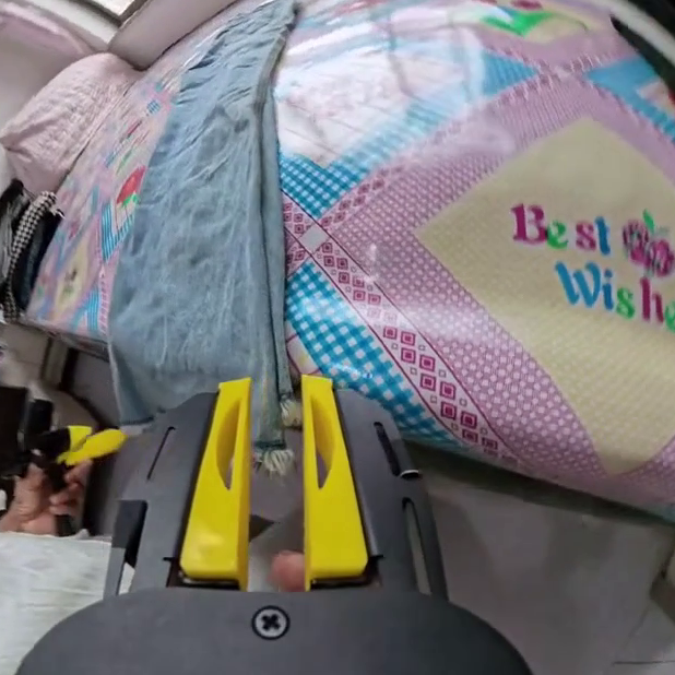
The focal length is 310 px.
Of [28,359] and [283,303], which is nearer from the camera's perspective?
[283,303]

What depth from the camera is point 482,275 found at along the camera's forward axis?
0.553 feet

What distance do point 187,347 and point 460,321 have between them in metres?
0.203

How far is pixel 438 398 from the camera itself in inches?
6.18

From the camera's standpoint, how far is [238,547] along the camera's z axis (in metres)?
0.055

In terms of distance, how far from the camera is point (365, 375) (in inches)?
6.91

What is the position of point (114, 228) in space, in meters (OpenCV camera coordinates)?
(-0.366, -0.204, 0.426)

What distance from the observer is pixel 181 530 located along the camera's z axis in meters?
0.055

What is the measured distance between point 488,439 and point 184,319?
24.3 centimetres

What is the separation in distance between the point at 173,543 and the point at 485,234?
0.204m

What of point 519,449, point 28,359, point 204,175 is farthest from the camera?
point 28,359

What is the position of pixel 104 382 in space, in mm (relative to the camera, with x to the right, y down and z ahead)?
(-1393, 227, 1491)

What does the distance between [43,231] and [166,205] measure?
96.2cm

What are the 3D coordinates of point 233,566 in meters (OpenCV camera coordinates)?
(-0.021, 0.048, 0.050)

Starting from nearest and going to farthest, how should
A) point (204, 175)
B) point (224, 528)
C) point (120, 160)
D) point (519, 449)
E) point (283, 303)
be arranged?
point (224, 528), point (519, 449), point (283, 303), point (204, 175), point (120, 160)

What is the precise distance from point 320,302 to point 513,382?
0.127 metres

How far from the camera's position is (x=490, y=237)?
0.171 meters

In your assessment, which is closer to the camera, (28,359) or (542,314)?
(542,314)

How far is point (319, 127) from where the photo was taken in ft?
0.848

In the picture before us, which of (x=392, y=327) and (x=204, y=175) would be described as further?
(x=204, y=175)

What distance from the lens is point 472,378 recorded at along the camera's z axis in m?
0.153

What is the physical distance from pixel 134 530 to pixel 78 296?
0.577m

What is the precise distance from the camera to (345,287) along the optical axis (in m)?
0.205
